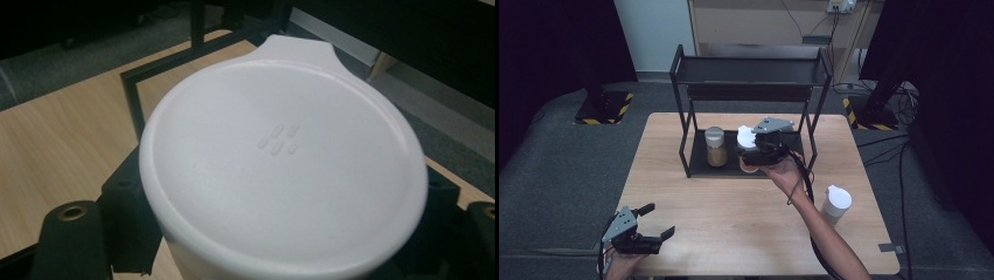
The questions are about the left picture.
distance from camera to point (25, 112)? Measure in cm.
44.2 centimeters

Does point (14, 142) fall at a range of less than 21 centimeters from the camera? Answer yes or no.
no

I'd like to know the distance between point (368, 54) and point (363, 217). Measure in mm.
1756 millimeters

